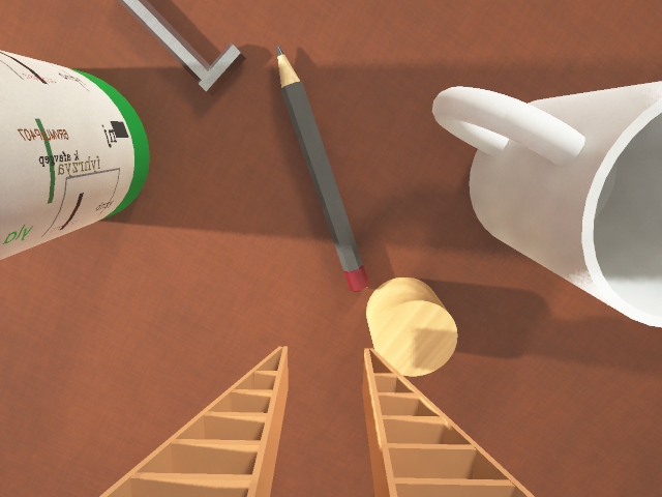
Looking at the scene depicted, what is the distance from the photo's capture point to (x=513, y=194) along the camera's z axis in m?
0.141

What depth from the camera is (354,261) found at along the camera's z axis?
182 millimetres

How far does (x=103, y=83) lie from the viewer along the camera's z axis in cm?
16.3

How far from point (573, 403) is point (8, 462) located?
312 millimetres

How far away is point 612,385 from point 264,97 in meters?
0.232

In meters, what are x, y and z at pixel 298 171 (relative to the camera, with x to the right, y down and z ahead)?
(-0.015, -0.035, 0.179)

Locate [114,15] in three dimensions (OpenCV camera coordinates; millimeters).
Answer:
(-87, -94, 160)

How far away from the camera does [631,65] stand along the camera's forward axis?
170 millimetres

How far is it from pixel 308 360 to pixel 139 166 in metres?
0.122

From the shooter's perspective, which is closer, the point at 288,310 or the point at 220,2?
the point at 220,2

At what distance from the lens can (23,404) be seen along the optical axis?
0.209 metres

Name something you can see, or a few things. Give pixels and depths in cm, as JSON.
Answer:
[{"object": "mug", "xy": [572, 184], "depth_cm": 10.9}, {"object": "cylinder", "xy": [411, 326], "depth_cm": 17.1}, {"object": "pencil", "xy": [321, 174], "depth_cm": 17.1}, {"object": "hex key", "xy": [183, 49], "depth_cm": 15.8}]

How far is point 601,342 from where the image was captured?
0.208m

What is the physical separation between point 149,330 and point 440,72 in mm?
182

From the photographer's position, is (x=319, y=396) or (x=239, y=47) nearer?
(x=239, y=47)

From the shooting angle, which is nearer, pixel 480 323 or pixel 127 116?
pixel 127 116

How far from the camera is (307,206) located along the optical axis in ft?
0.602

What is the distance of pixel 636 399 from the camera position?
0.218 metres
